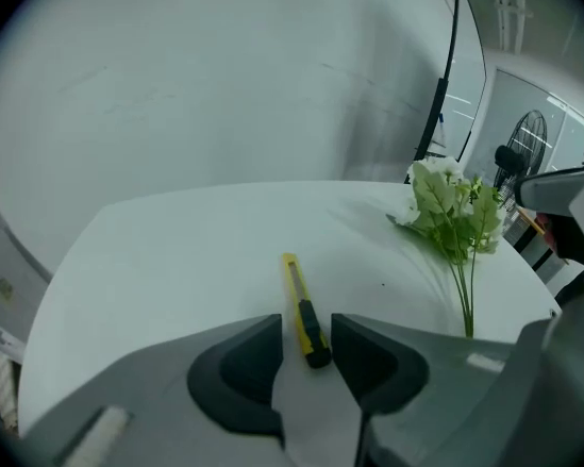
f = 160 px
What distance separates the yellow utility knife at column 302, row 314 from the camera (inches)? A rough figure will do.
4 inches.
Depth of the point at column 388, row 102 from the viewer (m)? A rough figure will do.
I'd estimate 0.61 meters.
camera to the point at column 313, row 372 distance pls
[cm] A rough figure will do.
It's roughly 8 centimeters from the lens.
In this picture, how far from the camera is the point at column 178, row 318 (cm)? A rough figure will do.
Depth: 10 centimeters.
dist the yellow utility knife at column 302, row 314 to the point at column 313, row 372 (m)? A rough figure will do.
0.04 meters or so.
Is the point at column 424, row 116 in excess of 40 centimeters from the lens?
yep
